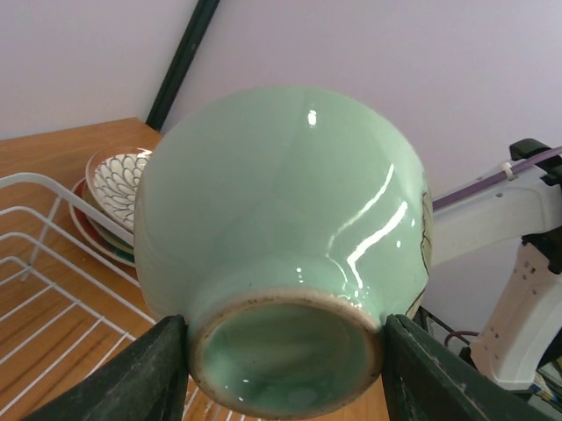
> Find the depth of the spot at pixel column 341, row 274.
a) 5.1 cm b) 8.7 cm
b) 8.7 cm
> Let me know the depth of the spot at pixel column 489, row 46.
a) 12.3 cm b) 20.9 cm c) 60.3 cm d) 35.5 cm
c) 60.3 cm
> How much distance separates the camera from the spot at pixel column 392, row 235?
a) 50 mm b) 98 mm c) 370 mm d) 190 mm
b) 98 mm
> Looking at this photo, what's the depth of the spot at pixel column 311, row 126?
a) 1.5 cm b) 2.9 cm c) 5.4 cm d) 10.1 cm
d) 10.1 cm
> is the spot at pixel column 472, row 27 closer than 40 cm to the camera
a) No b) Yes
a) No
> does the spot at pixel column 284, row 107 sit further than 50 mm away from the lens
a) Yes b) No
a) Yes
